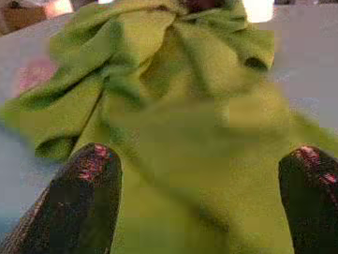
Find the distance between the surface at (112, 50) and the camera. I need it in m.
0.261 m.
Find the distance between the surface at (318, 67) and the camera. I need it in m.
0.413 m.
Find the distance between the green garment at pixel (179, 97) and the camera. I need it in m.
0.246 m.
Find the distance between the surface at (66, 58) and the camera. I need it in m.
0.271 m.
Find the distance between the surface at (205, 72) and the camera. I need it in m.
0.265 m.
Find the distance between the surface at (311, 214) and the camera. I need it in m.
0.082 m.
